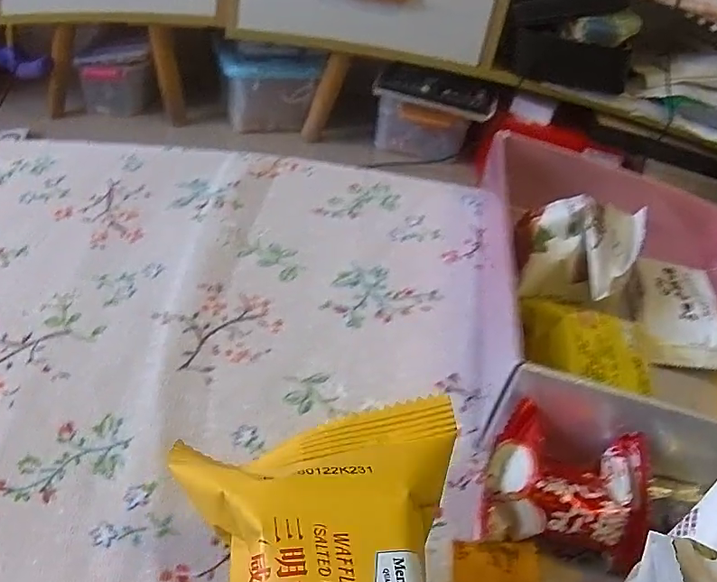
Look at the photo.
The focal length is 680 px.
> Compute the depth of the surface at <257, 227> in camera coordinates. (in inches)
approximately 13.3 in
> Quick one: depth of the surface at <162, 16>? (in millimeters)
approximately 944 mm
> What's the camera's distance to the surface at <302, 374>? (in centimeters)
approximately 26.7 cm
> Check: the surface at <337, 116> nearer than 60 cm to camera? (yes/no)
no
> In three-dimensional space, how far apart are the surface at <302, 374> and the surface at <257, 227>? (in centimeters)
approximately 10.2 cm
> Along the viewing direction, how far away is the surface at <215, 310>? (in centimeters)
approximately 28.7 cm
